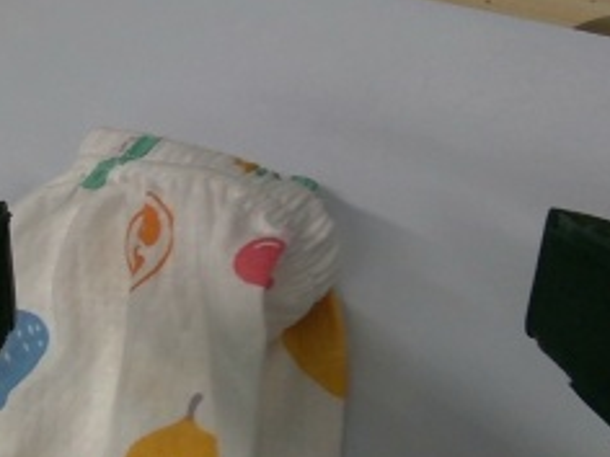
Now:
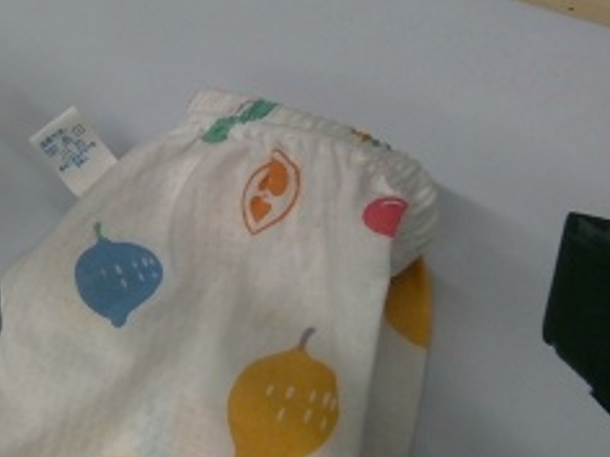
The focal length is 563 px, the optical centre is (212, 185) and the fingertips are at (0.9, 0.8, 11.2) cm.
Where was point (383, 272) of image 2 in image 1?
[258, 327]
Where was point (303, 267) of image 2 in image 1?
[182, 325]
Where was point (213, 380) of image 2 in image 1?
out of view
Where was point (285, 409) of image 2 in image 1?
out of view
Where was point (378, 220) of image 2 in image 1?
[251, 267]
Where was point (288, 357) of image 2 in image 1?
[175, 431]
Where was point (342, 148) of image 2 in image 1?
[218, 184]
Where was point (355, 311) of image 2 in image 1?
[234, 374]
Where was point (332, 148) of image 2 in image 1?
[206, 185]
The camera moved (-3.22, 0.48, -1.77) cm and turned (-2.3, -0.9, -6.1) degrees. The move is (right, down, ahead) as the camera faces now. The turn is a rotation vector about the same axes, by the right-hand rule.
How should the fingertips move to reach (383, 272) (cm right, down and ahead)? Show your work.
Match in image 1: (258, 327)
Lens distortion: small
Corrected for the turn = (258, 327) rotated by (2.3, 0.9, 6.1) degrees = (252, 308)
Shift in x = 252 - 383 = -131 px
Pixels from centre = 252 - 212 = 40 px
Depth = (focal length * move right - pixels from centre * move ahead) / shift = (563 * (-3.22) - 40 * (-1.77)) / (-131) = (-1812.86 - (-70.8)) / (-131) = -1742.06 / (-131) = 13.3 cm
Right of the camera = (x - centre x) * depth / focal length = (383 - 212) * 13.3 / 563 = 4.0 cm
Down from the camera = (y - centre y) * depth / focal length = (272 - 185) * 13.3 / 563 = 2.1 cm
From the fingertips = (right, down, depth) - fingertips = (4.0, 2.1, 13.3) - (0.9, 0.8, 11.2) = (3.1, 1.3, 2.1) cm
Between the fingers? no
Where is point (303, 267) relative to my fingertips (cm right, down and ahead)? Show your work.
Match in image 1: (182, 325)
Lens distortion: small
Corrected for the turn = (182, 325) rotated by (2.3, 0.9, 6.1) degrees = (178, 298)
Shift in x = 178 - 303 = -125 px
Pixels from centre = 178 - 212 = -34 px
Depth = (focal length * move right - pixels from centre * move ahead) / shift = (563 * (-3.22) - (-34) * (-1.77)) / (-125) = (-1812.86 - 60.18) / (-125) = -1873.04 / (-125) = 15.0 cm
Right of the camera = (x - centre x) * depth / focal length = (303 - 212) * 15.0 / 563 = 2.4 cm
Down from the camera = (y - centre y) * depth / focal length = (267 - 185) * 15.0 / 563 = 2.2 cm
From the fingertips = (right, down, depth) - fingertips = (2.4, 2.2, 15.0) - (0.9, 0.8, 11.2) = (1.5, 1.4, 3.8) cm
Between the fingers? no
